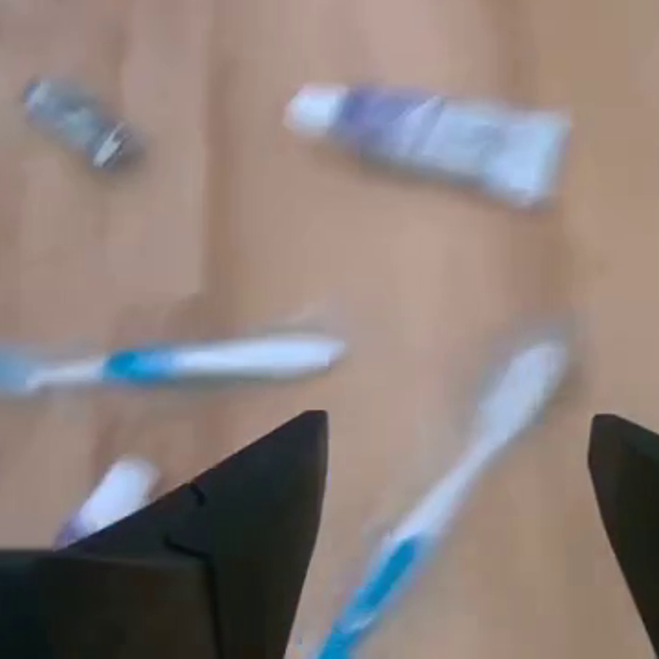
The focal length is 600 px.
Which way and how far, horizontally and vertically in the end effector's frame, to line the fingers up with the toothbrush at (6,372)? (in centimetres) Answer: left by 17.9 centimeters / down by 4.5 centimeters
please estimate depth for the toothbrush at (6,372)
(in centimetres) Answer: approx. 24.3 centimeters
